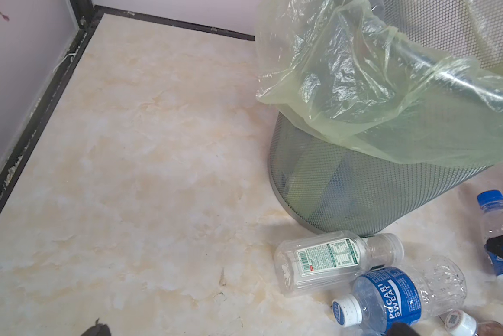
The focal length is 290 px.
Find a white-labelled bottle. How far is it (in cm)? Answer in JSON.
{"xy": [320, 262], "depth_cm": 33.3}
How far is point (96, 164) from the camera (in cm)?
41.6
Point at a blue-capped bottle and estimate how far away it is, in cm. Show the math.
Position in the image: (407, 292)
Edge pixels: (334, 314), (463, 276)
Size in the image = √((463 − 334)² + (314 − 276)²) = 134 px
True size ≈ 16.4 cm
Depth = focal length × true size / size in the image = 290 × 16.4 / 134 = 35.5 cm
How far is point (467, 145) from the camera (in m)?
0.189
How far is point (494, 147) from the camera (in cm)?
18.4
